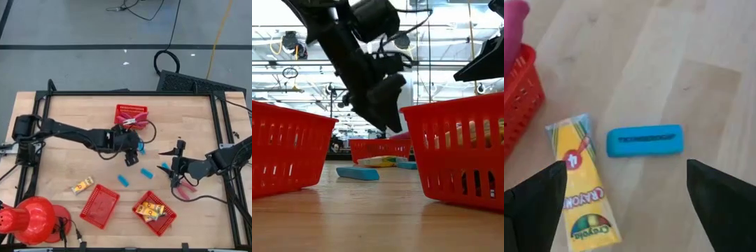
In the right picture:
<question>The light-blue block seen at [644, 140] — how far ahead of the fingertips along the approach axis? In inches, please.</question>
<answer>~2.2 inches</answer>
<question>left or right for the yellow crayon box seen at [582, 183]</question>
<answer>left</answer>
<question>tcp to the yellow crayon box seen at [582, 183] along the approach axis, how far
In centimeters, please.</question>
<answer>~3.4 centimeters</answer>
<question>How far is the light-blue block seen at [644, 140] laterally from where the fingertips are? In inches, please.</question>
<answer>right: 0.7 inches</answer>
